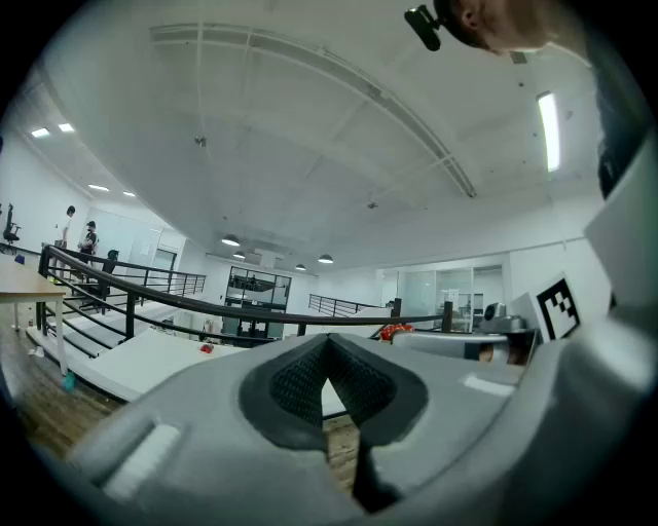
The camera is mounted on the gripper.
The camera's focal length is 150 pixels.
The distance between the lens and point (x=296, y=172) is 3188 millimeters.
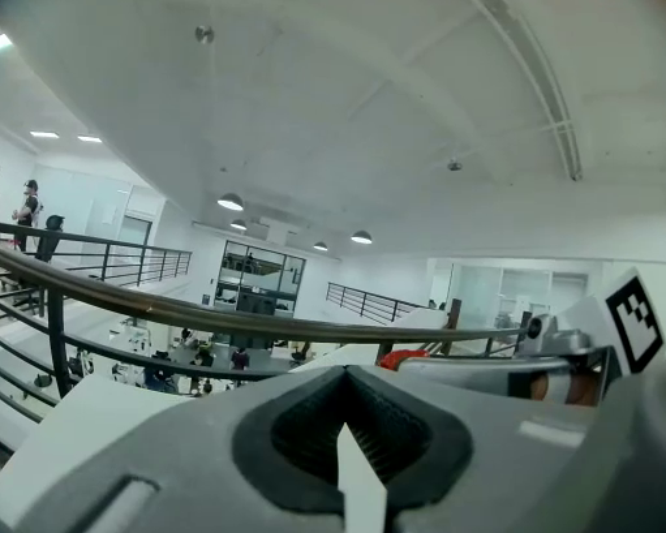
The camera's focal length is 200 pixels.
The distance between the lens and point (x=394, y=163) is 3591 millimeters.
